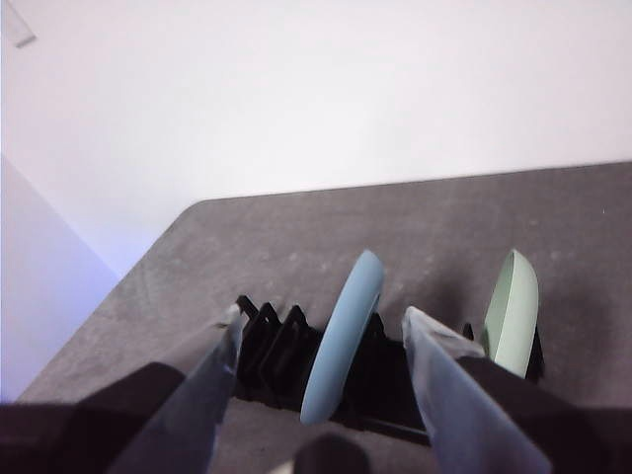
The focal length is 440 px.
Seen from my wrist camera, is the light blue plate at pixel column 345, row 335 above or below my line, and how far, in mm? Use signs: + is up.

-159

Which way should I jog the tool to line it up with the light blue plate at pixel column 345, row 335, left or right?

right

What's the depth of the pale green plate at pixel column 513, row 310 in this frame, in mm?

331

What lateral correction lines the TCP up with the pale green plate at pixel column 513, row 310, in mm? Use signs: + is left.

-141

Along the gripper's pointing direction, would the light blue plate at pixel column 345, row 335 lie beyond a 100 millimetres advance? Yes or no?

yes

